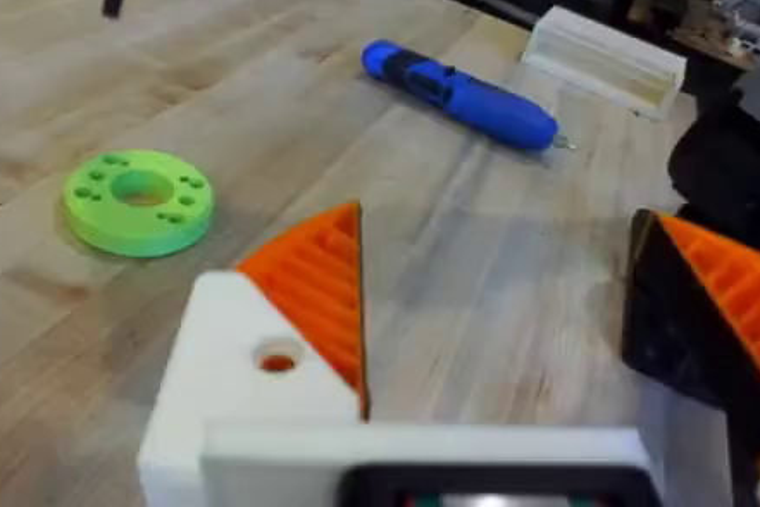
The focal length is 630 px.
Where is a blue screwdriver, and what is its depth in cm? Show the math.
Pixel: (476, 102)
Opposite edges: (363, 52), (572, 147)
Span in the image = √((572 - 363)² + (147 - 52)²) = 230 px
Physical span ≈ 23.7 cm
Depth = focal length × physical span / span in the image = 630 × 23.7 / 230 = 64.9 cm
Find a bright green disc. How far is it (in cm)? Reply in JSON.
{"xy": [140, 197], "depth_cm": 41.7}
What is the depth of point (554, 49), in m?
0.82
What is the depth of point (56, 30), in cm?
57.5
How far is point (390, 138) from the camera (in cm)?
57.4
